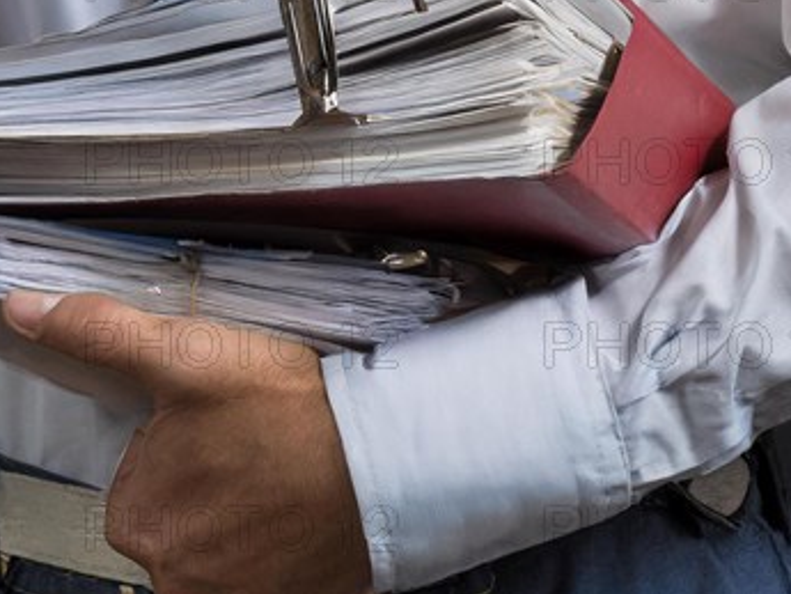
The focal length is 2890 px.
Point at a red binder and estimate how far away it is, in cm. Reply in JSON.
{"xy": [539, 207], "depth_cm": 85.6}
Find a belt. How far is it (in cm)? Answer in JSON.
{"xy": [83, 510], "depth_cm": 105.1}
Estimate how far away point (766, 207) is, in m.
0.926
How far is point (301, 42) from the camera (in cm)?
85.3
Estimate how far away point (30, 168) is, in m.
0.909
